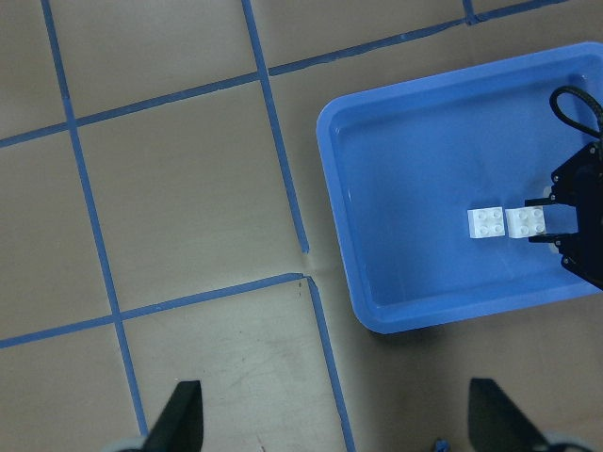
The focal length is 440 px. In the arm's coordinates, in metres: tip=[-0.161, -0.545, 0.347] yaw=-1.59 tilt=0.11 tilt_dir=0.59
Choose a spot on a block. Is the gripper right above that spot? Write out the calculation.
Block: pixel (486, 223)
Going straight down, the gripper lands at: (334, 272)
Gap right in the image ~ 0.167 m
Gap up in the image ~ 0.056 m
Image right, in the arm's axes = (cos(yaw), sin(yaw)) = (cos(-1.59), sin(-1.59)) = (-0.019, -1.000)
Image up, in the arm's axes = (-sin(yaw), cos(yaw)) = (1.000, -0.019)
Move = gap right * image right + gap up * image up = 0.167 * (-0.019, -1.000) + 0.056 * (1.000, -0.019) = (0.053, -0.168) m
New position = tip + move = (-0.161, -0.545) + (0.053, -0.168) = (-0.108, -0.713) m
Distance to move = sqrt(0.053**2 + (-0.168)**2) = 0.176 m
Lined up (within 0.02 m)? 0.176 >= 0.02, so no
